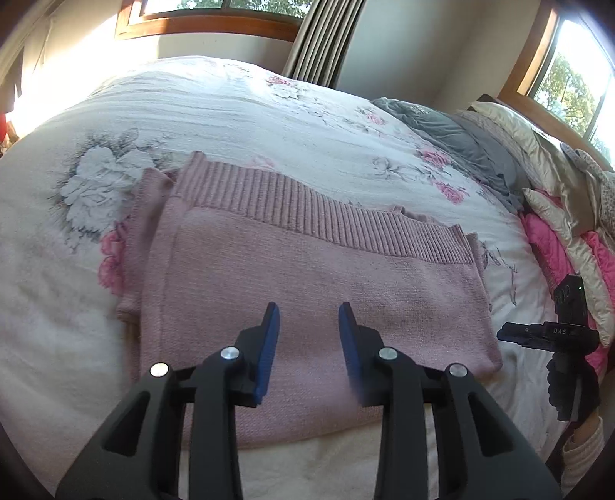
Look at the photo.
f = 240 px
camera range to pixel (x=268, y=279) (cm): 19.8
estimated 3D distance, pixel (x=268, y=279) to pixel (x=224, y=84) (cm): 65.0
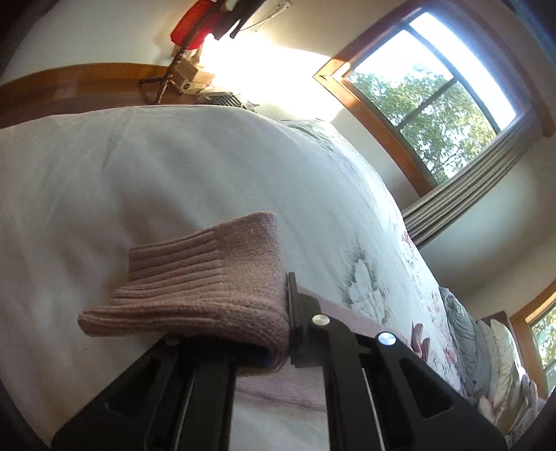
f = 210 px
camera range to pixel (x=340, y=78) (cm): 148.7
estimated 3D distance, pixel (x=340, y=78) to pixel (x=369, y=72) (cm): 29.3
